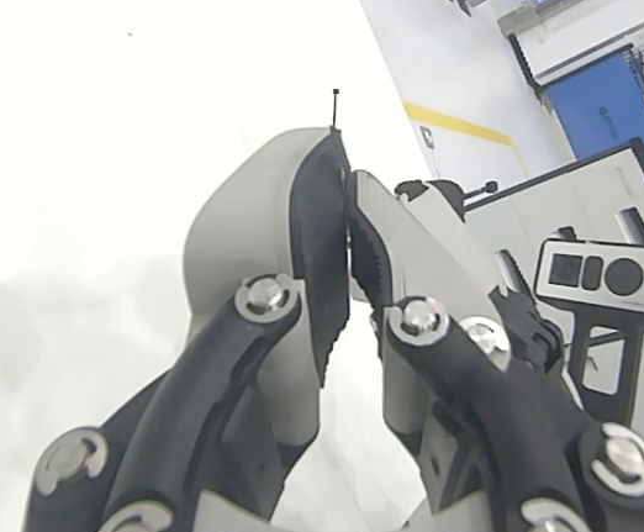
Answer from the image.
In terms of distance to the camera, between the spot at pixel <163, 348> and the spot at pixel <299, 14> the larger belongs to the spot at pixel <299, 14>.
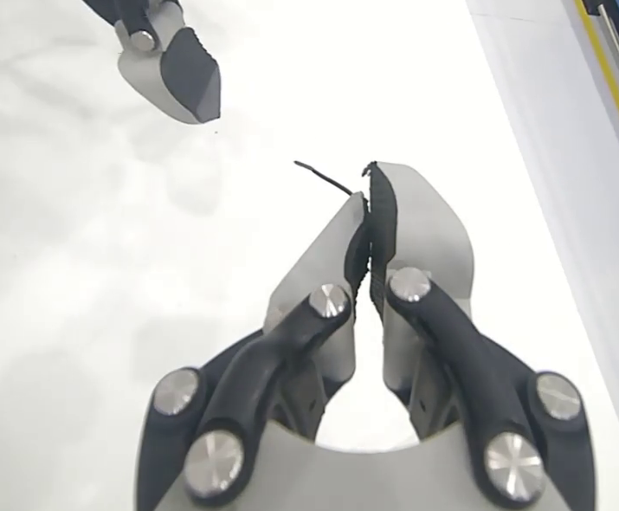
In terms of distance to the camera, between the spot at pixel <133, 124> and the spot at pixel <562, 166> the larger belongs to the spot at pixel <562, 166>.
